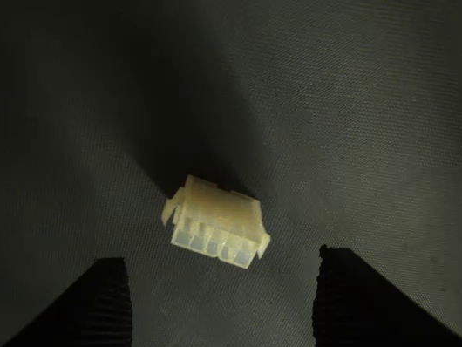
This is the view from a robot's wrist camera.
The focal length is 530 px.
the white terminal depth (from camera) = 0.148m
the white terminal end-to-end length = 0.035m
